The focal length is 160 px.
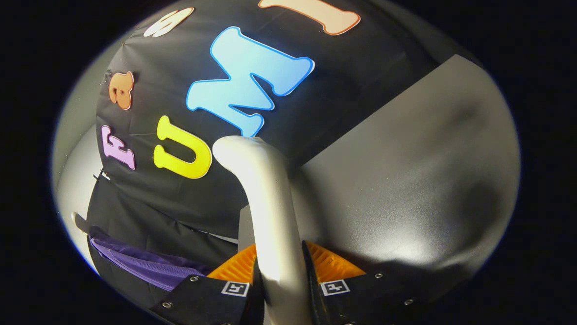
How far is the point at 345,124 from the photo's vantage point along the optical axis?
49.7 centimetres

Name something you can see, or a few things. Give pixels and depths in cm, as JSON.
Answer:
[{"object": "booth wall", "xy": [172, 202], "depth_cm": 76.1}]

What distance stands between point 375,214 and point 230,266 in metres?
0.121

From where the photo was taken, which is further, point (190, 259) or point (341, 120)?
point (190, 259)

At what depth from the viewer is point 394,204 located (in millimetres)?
103

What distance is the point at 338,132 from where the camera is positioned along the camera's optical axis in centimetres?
51.6

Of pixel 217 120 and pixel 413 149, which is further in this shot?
pixel 217 120

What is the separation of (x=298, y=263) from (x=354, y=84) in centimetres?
49.9

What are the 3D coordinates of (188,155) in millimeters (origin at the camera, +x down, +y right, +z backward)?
(-44, -425, -591)

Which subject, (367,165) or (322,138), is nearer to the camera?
(367,165)

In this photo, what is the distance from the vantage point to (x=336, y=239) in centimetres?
13.2

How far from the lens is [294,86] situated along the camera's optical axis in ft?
1.356

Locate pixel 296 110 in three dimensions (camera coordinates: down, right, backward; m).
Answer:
(-0.184, 0.025, -0.471)

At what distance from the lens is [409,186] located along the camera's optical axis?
97 millimetres

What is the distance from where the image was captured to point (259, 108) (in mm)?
466

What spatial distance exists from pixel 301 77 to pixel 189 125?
0.425 metres

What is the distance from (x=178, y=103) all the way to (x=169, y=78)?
123mm

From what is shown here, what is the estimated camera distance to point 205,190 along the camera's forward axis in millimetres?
746
